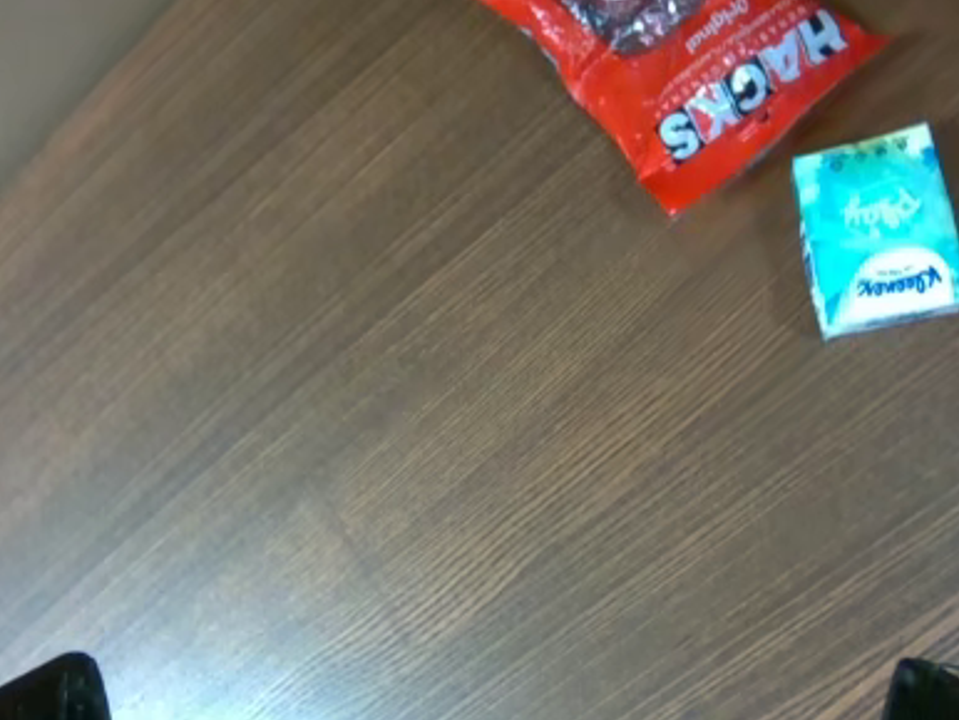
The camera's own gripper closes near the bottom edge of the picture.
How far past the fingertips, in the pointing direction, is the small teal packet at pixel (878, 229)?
24.4 cm

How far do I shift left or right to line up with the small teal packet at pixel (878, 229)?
right by 14.9 cm

